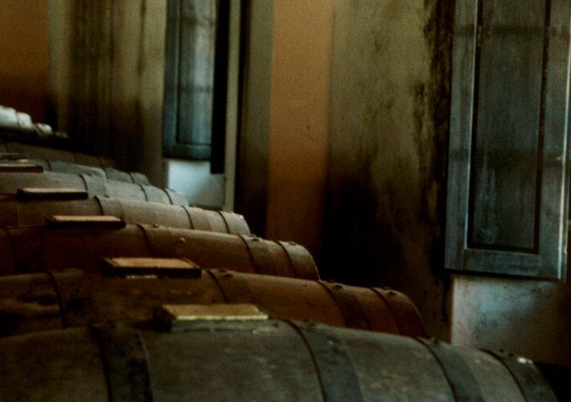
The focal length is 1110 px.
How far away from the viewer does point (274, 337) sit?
2346mm

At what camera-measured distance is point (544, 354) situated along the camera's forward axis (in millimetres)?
5813

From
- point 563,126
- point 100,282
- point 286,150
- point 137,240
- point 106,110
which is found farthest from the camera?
point 106,110

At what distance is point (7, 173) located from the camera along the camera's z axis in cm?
531

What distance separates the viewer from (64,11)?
13.7 metres

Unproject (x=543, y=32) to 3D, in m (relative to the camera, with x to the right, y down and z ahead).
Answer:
(1.31, -0.85, 5.57)

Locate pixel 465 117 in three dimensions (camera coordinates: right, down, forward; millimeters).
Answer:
(946, -436, 5802)

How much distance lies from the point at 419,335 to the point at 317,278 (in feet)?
2.51

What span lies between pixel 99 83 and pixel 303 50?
6.16 meters

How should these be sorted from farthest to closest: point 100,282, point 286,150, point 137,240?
1. point 286,150
2. point 137,240
3. point 100,282

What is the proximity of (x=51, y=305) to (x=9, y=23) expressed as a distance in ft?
50.9

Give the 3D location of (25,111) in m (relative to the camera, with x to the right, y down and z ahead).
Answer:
(-4.20, -1.44, 17.94)

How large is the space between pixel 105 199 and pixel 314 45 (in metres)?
2.50

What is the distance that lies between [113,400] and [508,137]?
157 inches

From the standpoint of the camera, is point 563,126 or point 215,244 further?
point 563,126

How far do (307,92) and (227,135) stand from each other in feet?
3.31

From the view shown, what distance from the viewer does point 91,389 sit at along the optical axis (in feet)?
6.90

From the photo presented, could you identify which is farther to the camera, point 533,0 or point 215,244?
point 533,0

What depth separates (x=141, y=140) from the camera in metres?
11.0

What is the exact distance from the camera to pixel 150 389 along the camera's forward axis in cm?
209

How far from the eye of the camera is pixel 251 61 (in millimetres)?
6995

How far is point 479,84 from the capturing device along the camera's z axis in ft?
18.9

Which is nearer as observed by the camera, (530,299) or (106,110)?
(530,299)
